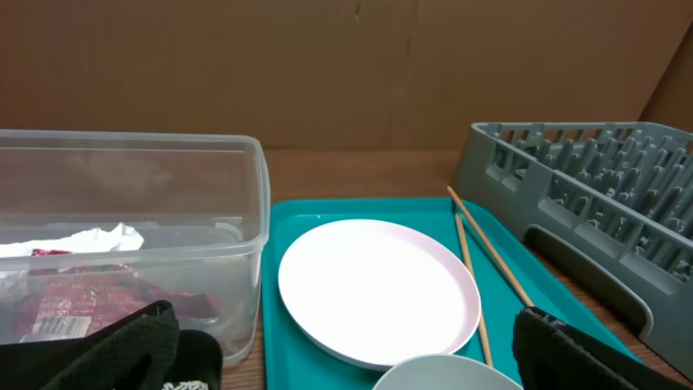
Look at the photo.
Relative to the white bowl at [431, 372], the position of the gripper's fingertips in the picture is higher.
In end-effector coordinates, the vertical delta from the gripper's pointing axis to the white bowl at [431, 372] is 13.0 centimetres down.
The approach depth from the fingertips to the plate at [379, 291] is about 19.0 centimetres.
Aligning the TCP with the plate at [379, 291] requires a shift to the right.
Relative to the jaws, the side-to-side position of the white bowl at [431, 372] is 5.5 centimetres to the right.
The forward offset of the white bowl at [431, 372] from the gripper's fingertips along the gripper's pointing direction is 8.3 centimetres.
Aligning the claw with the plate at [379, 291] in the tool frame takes 3.1 centimetres to the right and 15.7 centimetres down.
